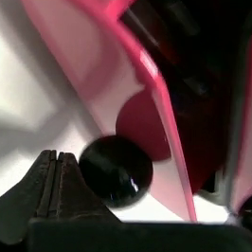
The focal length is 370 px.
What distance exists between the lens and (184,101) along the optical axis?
13.4 cm

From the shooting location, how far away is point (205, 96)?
13.5 centimetres

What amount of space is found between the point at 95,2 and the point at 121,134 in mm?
64

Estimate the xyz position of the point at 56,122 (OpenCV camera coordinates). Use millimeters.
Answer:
(-32, -2, 168)

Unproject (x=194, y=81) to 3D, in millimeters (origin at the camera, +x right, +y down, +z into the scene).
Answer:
(23, -15, 129)

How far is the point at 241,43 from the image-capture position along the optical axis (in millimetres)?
95

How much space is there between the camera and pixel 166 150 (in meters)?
0.12

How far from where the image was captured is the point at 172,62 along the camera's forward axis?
12.2 centimetres

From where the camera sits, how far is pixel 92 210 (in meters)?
0.09

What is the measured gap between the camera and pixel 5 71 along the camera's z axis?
0.13 metres

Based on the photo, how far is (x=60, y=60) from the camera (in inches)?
4.85

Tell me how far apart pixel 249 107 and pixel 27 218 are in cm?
6.8

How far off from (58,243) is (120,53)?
63mm

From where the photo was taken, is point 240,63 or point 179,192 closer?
point 240,63

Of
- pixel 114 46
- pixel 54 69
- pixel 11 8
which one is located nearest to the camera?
pixel 114 46
